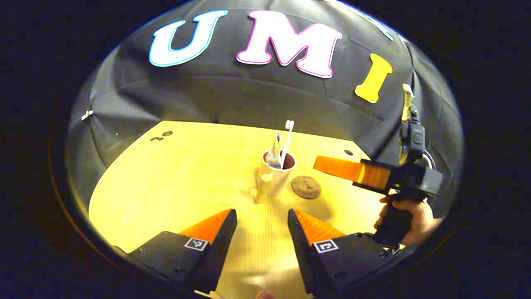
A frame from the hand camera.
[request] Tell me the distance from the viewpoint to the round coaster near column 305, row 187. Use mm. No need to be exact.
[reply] Maybe 351 millimeters.
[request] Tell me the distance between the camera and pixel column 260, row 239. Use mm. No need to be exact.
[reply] Roughly 211 millimeters.
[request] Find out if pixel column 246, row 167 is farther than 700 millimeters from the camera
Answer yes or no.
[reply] No.
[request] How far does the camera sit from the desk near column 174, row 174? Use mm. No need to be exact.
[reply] Roughly 307 millimeters.
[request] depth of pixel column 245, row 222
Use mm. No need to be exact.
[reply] Depth: 243 millimeters.
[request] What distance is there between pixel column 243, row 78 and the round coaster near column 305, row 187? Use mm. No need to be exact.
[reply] Roughly 462 millimeters in a straight line.
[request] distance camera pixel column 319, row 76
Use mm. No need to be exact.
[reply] About 390 millimeters from the camera.
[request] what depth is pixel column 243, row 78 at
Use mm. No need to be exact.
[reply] Somewhere near 411 millimeters.
